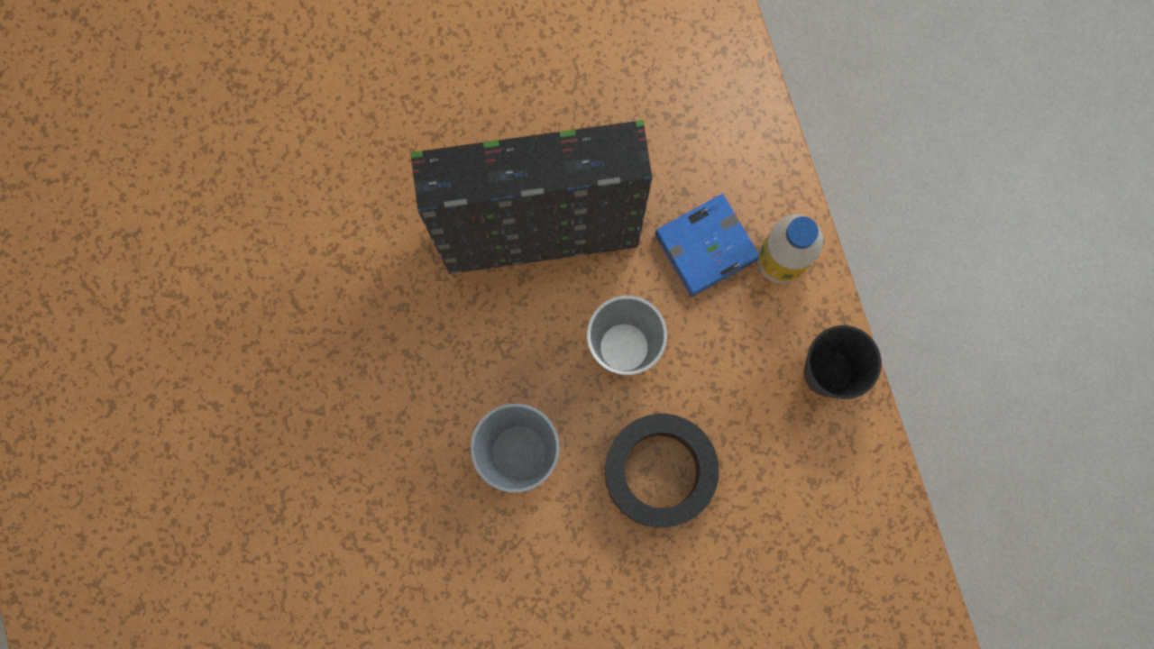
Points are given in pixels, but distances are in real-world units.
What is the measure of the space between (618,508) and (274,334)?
1.338 feet

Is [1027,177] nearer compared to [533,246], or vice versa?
[533,246]

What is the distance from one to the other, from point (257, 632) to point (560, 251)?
501 mm

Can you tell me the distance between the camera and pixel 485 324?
1.433m

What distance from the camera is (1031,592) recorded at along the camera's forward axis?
6.841ft

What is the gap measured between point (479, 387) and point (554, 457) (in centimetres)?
13.7

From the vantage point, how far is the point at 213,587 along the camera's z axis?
1.391 metres

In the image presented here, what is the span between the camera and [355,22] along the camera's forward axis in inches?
58.44

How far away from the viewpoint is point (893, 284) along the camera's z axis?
215.9 centimetres

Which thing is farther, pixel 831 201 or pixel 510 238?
pixel 831 201

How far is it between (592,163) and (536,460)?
0.375 metres

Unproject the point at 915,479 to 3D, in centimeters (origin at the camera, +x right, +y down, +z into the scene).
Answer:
(35.3, 16.1, 140.7)

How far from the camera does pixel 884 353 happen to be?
2.142 metres

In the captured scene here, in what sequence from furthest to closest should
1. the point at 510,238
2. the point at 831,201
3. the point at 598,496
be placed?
the point at 831,201
the point at 598,496
the point at 510,238

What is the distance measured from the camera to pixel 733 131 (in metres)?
1.465

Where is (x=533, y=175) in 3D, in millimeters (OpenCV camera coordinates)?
(-38, -129, 1162)

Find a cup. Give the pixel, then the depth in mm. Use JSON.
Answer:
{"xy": [515, 447], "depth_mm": 1409}

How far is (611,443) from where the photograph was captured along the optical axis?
4.636 ft
